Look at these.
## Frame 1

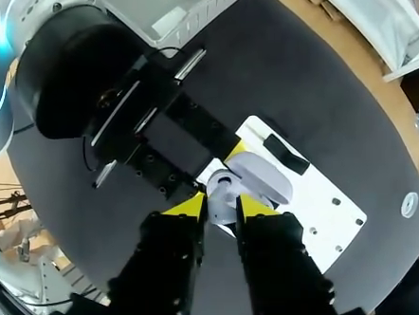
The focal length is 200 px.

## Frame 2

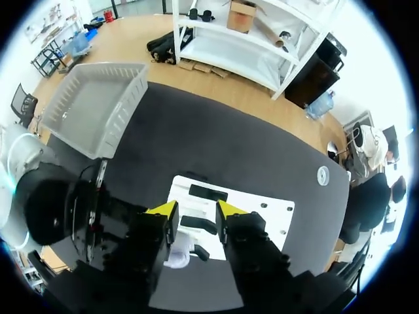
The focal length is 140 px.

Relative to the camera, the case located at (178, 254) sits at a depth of 0.09m.
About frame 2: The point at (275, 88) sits 1.16m from the camera.
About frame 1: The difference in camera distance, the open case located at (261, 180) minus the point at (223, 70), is -0.16m.
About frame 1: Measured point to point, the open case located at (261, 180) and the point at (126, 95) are 0.10m apart.
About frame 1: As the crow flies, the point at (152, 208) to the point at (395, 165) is 0.46m.
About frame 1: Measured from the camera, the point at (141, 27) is 0.28m away.
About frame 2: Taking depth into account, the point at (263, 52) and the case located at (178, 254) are 1.88m apart.
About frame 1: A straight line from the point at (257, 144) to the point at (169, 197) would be 0.18m long.
